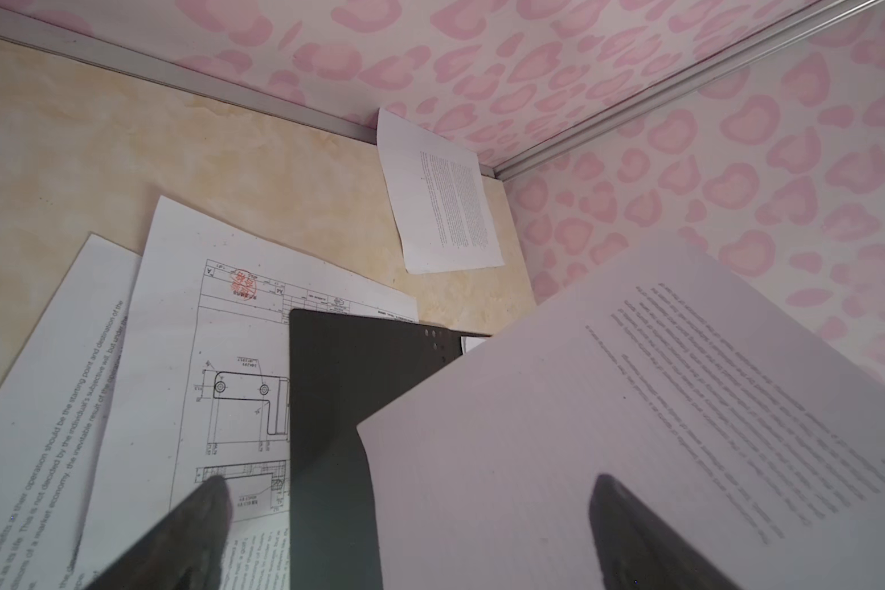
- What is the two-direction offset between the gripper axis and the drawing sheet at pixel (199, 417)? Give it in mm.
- Left 142 millimeters and down 111 millimeters.
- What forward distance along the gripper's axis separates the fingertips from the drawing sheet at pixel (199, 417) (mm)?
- 136 millimeters.
